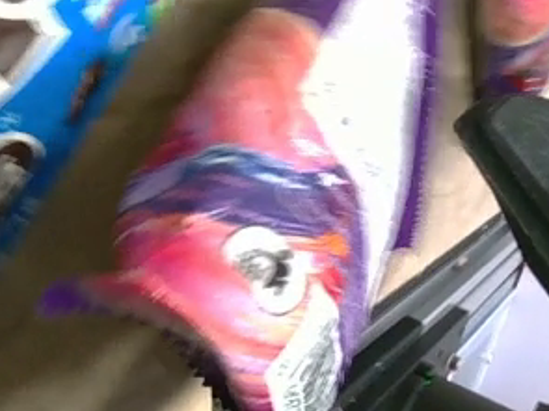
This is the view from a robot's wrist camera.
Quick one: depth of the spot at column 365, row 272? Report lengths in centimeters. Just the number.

12.2

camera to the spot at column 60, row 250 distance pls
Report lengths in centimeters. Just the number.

14.0

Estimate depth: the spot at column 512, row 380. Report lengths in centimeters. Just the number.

65.8

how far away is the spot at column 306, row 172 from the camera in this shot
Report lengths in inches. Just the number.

4.6

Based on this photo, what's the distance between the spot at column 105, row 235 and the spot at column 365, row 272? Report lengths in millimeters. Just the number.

57

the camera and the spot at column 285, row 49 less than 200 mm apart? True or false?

true

